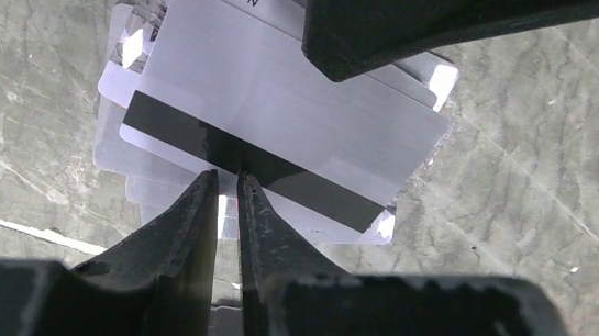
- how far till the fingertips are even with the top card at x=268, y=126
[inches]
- roughly 0.4 inches
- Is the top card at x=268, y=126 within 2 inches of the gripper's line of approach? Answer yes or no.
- yes
